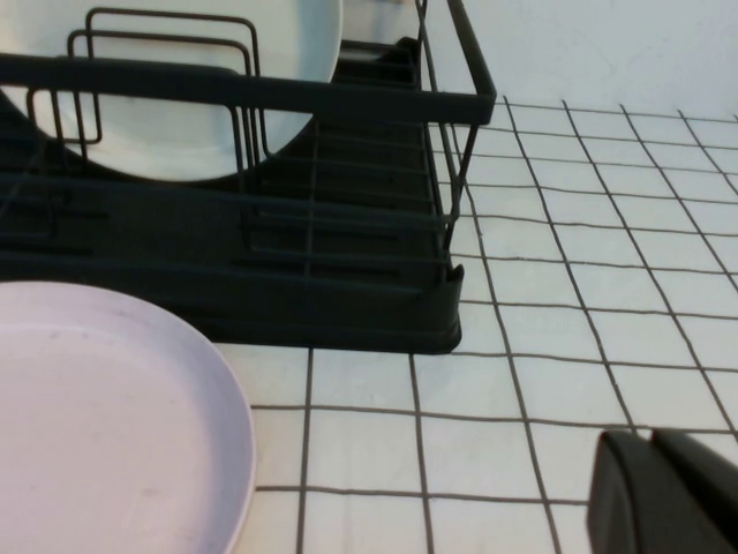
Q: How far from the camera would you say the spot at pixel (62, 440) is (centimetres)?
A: 29.2
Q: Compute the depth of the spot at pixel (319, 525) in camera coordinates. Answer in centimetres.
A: 27.7
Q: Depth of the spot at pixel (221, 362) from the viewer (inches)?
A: 12.2
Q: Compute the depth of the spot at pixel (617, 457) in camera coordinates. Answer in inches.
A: 4.0
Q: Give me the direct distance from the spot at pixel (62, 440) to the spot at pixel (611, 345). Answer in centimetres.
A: 26.8
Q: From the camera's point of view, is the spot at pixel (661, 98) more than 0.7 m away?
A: No.
